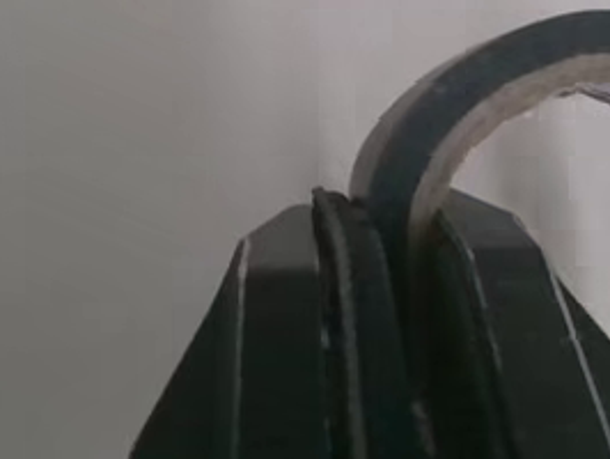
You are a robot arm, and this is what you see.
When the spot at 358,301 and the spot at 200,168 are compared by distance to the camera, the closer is the spot at 358,301.
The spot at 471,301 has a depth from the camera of 7.3 cm.
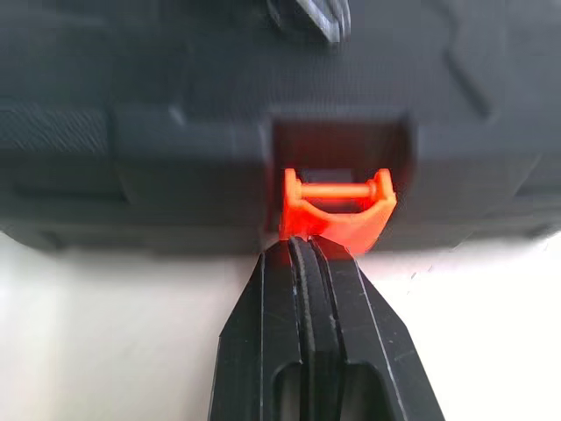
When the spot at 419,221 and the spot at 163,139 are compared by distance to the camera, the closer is the spot at 163,139.
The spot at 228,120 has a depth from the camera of 7.6 cm.
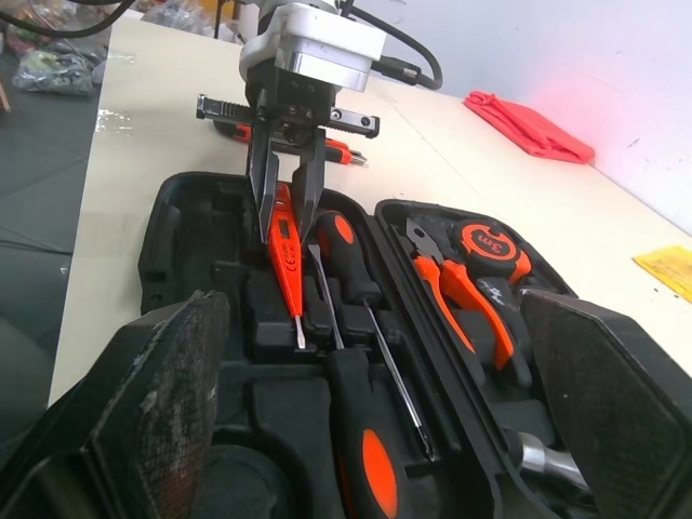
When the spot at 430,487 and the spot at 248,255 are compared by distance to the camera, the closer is the spot at 430,487.
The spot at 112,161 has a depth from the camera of 32.4 cm.
